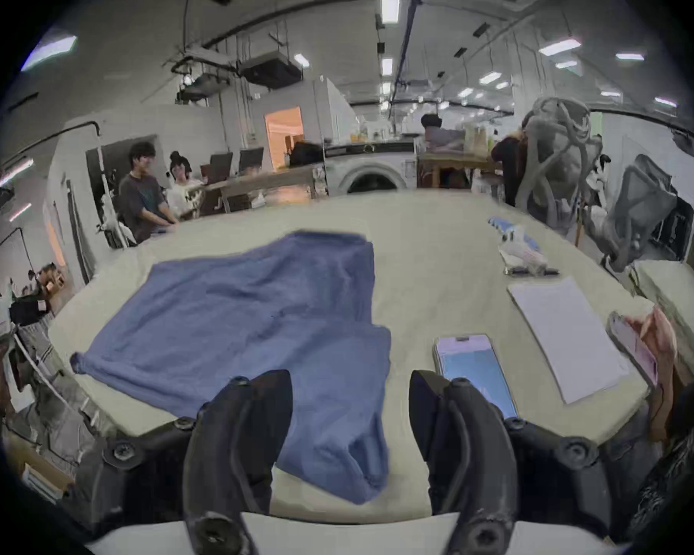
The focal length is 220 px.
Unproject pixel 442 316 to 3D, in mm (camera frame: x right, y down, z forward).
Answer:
(147, 60, 313)

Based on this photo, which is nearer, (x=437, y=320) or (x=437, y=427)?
(x=437, y=427)

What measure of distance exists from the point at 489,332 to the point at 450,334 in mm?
62

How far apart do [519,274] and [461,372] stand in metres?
0.300

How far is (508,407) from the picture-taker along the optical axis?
161mm

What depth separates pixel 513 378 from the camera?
196 millimetres

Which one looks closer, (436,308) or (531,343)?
(531,343)

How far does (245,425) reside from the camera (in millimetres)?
62

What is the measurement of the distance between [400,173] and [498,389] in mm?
1309

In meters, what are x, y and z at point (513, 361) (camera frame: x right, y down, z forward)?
(0.214, 0.109, 0.214)

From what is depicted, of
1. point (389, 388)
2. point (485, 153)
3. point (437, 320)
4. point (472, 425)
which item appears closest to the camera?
point (472, 425)

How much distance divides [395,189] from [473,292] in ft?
3.628

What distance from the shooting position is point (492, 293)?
338 millimetres

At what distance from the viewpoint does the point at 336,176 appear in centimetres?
128.3

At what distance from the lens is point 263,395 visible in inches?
3.19

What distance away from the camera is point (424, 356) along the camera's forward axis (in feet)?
0.835

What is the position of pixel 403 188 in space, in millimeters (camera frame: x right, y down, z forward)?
(354, -559, 1279)

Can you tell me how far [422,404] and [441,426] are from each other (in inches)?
0.88

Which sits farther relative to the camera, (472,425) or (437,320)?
(437,320)

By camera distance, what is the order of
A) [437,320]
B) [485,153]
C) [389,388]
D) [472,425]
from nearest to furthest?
[472,425] → [389,388] → [437,320] → [485,153]

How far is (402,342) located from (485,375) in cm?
11.8

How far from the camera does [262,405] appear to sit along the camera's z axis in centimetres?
7.9

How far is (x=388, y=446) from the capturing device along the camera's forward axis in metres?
0.165
